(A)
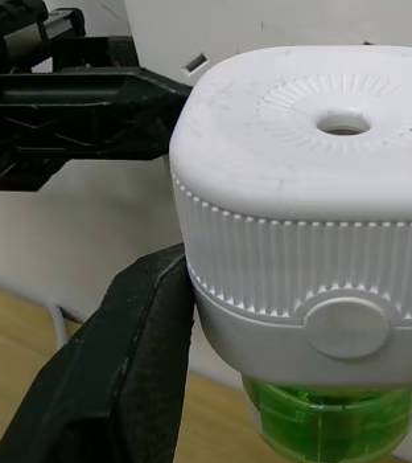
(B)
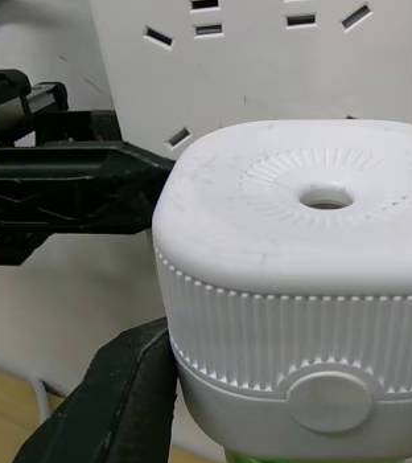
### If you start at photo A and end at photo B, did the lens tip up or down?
up

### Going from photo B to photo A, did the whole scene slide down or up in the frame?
up

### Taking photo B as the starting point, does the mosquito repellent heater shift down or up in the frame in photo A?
up

